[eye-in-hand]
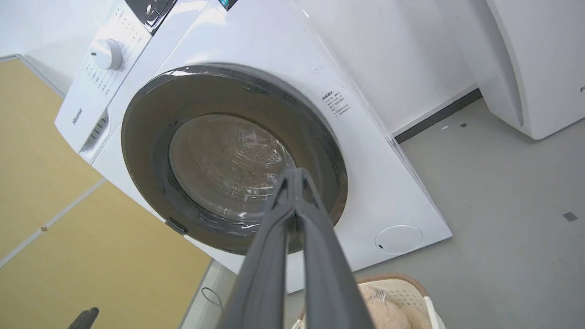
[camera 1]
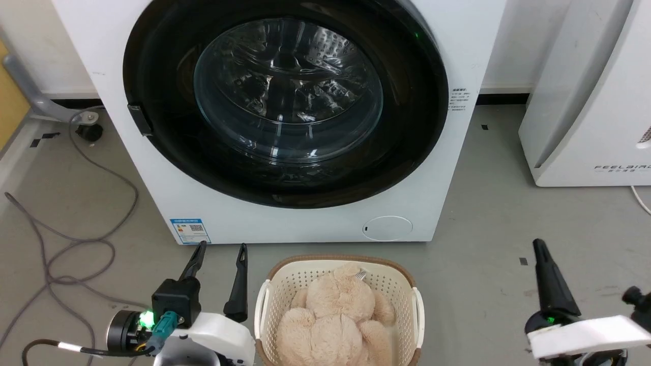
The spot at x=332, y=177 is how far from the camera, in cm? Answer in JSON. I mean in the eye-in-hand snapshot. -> {"result_cm": 42.6}
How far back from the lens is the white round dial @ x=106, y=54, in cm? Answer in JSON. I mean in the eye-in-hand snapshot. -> {"result_cm": 39.7}
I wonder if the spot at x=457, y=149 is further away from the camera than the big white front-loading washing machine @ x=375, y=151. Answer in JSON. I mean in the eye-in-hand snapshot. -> {"result": true}
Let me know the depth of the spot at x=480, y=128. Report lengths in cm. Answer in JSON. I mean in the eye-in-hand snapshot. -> {"result_cm": 73.2}
